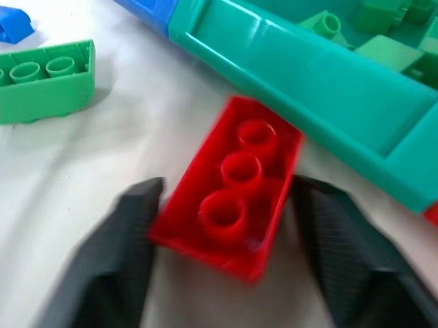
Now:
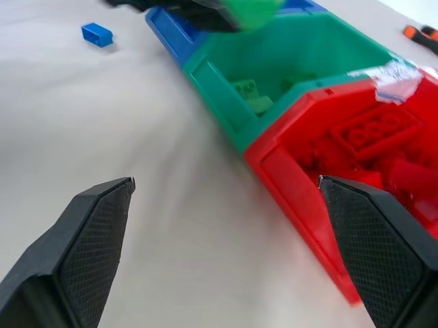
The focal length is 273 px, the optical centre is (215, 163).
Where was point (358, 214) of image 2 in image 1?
on the gripper
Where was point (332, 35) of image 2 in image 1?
out of view
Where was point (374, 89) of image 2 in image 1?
out of view
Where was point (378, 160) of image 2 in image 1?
out of view
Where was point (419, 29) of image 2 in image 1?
out of view
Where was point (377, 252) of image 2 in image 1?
on the gripper
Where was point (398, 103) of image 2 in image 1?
out of view
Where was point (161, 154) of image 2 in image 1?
hidden
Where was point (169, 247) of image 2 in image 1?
out of view
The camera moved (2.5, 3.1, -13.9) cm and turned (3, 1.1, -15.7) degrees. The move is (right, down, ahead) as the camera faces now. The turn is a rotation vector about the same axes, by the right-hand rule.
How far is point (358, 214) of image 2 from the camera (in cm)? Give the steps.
Same point in image 1: it moves with the camera, so can't triangulate
Depth by eye ≈ 7.7 cm
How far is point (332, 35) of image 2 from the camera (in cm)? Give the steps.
Same point in image 1: out of view, so can't triangulate
Depth by eye ≈ 28.8 cm
